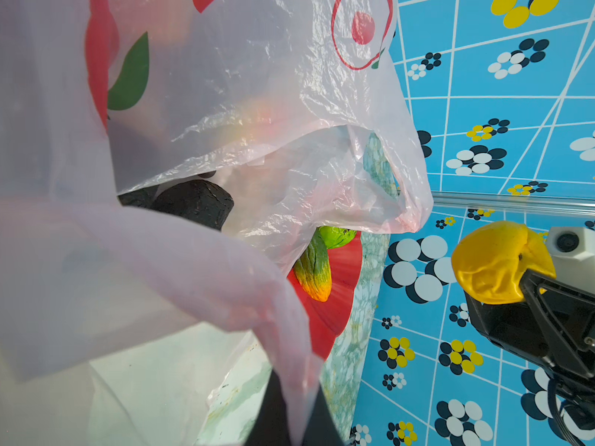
Input: Pixel 439,387 or pixel 457,106, which one's closer?
Output: pixel 457,106
Input: I need the actual distance from pixel 439,387 to pixel 584,184, not the on-screen one. Roughly is fine.
Output: 618 millimeters
Input: If I'm looking through this camera, how far away is pixel 553,309? Roughly is fine.
Output: 235 millimeters
Input: what depth is pixel 584,184 at
Roughly is fine.
Output: 651 millimeters
Input: Could you estimate how far pixel 485,429 is from the camera? Roughly is fine.
Output: 633 millimeters
Input: How far does pixel 380,297 lie from the point of view of this shot? Roughly is fine.
Output: 854 millimeters
Input: What's the depth of pixel 509,297 in this frame? Roughly is fine.
Output: 232 millimeters
